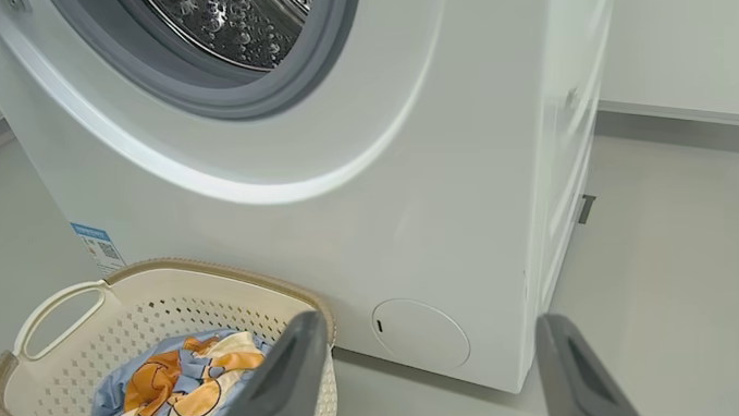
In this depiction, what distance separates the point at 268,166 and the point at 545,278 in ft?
0.88

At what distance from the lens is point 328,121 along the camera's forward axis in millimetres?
409

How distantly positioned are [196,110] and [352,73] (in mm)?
152

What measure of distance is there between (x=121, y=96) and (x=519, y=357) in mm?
419

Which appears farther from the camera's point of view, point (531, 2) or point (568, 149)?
point (568, 149)

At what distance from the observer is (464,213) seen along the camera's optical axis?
384 millimetres

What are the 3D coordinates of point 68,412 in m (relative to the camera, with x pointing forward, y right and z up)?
(0.479, -0.271, -0.183)

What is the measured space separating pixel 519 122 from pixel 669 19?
0.56 metres

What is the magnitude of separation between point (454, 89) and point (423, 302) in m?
0.19

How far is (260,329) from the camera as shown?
1.709 ft

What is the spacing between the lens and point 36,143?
0.56 m

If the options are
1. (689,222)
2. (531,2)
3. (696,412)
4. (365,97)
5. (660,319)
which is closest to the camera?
(531,2)

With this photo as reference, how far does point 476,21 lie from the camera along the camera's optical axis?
312 mm

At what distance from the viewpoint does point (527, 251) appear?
15.04 inches

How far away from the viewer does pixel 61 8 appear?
469 mm

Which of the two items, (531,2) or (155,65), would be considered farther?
(155,65)

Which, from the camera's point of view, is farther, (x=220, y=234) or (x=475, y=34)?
(x=220, y=234)

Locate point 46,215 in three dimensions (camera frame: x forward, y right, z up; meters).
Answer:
(0.892, -0.515, -0.013)

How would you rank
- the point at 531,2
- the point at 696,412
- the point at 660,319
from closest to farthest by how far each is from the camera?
the point at 531,2, the point at 696,412, the point at 660,319

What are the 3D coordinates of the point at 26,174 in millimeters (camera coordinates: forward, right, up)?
(1006, -611, 57)

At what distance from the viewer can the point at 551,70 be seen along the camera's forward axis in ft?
1.05

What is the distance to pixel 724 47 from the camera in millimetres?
727

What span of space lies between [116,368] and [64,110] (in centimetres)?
24.4
